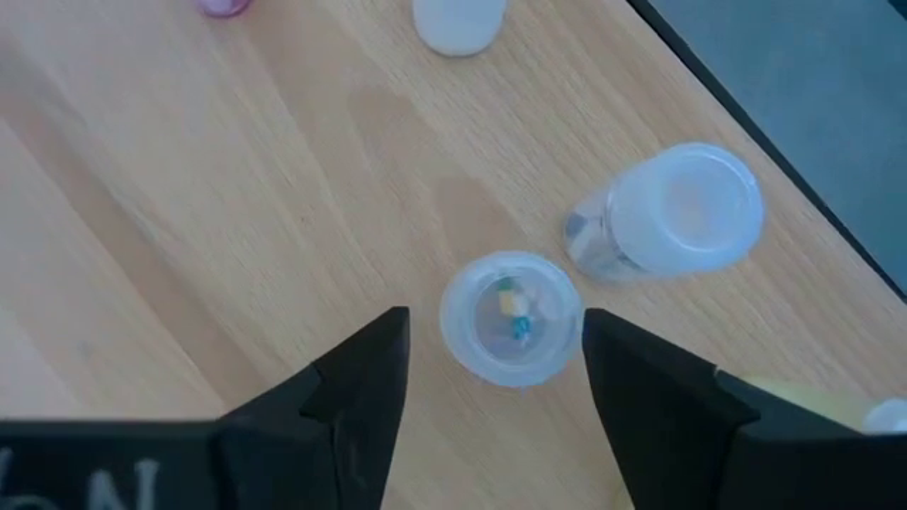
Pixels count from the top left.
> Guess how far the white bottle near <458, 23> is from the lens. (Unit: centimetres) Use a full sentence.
The white bottle near <458, 23> lies at roughly 15.8 centimetres from the camera.
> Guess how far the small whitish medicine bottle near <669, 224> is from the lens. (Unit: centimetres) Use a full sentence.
The small whitish medicine bottle near <669, 224> lies at roughly 10.9 centimetres from the camera.
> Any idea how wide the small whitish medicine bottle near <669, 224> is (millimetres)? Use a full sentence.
The width of the small whitish medicine bottle near <669, 224> is 30 millimetres.
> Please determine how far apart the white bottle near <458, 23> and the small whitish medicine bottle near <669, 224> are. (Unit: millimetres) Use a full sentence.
Going straight from the white bottle near <458, 23> to the small whitish medicine bottle near <669, 224> covers 101 millimetres.
